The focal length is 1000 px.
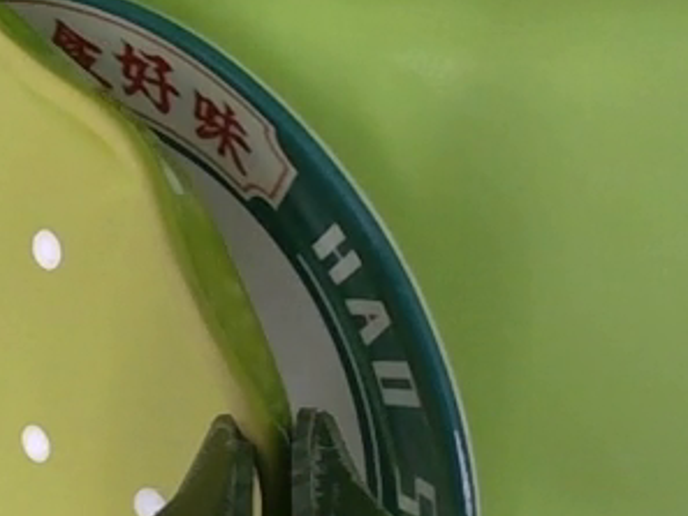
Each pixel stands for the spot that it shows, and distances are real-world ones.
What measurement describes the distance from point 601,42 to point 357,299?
0.06 metres

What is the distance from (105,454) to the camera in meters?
0.17

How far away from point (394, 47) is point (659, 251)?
5.6 centimetres

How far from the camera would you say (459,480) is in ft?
0.56

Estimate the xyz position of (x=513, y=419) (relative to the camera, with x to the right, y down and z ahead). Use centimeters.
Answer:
(3.0, 2.9, 18.0)

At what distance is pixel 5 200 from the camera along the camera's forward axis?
0.574 feet

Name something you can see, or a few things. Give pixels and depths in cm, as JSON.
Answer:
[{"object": "teal-rimmed dish", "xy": [394, 378], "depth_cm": 17.7}]

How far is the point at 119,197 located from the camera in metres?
0.16

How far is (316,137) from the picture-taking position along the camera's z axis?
0.17 metres

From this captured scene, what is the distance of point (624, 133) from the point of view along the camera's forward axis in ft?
0.54

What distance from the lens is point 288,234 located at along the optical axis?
0.18 meters

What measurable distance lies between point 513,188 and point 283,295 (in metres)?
0.05

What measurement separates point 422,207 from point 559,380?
39mm

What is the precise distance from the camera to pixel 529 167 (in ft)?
0.56

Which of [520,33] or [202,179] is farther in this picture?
[202,179]

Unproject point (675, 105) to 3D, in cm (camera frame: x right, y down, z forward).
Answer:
(5.1, -2.3, 15.9)
